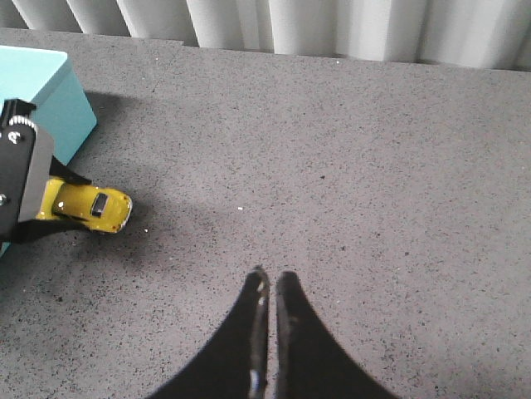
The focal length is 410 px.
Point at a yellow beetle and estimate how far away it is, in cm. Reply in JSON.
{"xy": [98, 208], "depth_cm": 40.5}
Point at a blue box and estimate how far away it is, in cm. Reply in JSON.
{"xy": [56, 83], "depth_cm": 46.0}
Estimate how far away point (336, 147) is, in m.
0.48
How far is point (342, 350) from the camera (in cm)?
7.7
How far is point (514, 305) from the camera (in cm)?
35.4
